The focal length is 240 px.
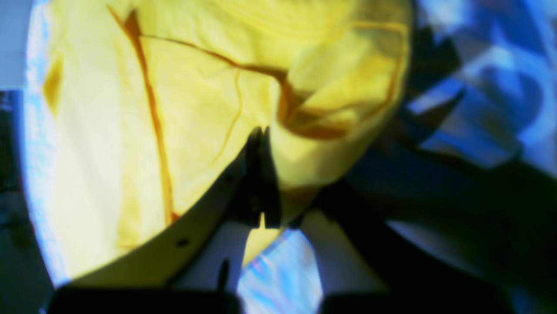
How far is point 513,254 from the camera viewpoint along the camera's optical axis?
0.248 feet

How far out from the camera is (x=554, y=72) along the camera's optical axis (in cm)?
6.5

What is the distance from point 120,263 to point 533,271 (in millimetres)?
117

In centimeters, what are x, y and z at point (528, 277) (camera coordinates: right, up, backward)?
(7.9, -3.8, -7.4)

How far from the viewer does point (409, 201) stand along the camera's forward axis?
89 millimetres

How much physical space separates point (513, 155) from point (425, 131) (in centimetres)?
2.5

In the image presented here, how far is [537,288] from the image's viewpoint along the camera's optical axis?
73mm

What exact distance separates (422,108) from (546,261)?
60 millimetres

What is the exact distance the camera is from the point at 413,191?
0.089 meters

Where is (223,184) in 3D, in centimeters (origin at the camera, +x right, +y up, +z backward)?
(-1.9, -1.0, -8.3)

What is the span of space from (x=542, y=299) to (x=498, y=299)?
0.061 m

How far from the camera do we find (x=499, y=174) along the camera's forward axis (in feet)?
0.249

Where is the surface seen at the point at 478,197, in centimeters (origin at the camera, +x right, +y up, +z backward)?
(6.7, -1.4, -8.0)

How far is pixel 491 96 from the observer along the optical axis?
0.075 m

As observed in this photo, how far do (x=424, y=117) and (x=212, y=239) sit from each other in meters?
0.082

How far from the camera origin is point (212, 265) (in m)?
0.063

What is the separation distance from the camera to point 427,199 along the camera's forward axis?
89 millimetres

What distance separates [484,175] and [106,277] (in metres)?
0.109
